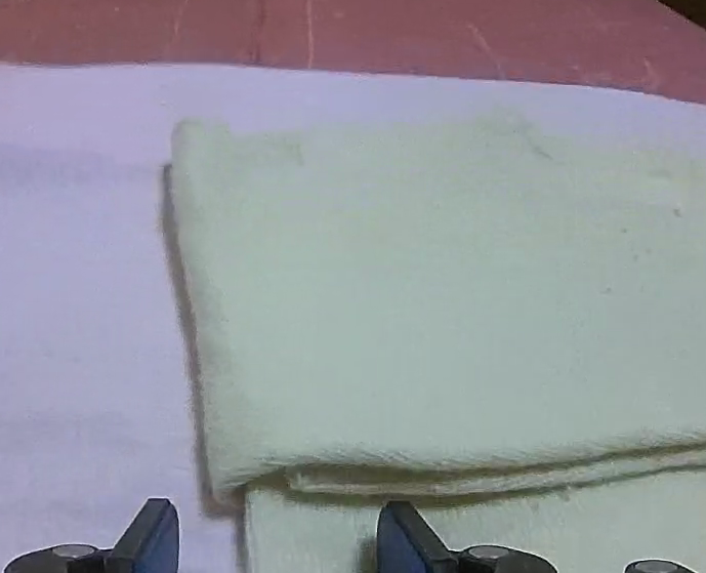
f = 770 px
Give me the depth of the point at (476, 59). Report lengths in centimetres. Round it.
117
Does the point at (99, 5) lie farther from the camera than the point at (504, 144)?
Yes
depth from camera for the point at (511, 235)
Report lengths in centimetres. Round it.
22
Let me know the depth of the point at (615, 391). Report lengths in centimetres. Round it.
17
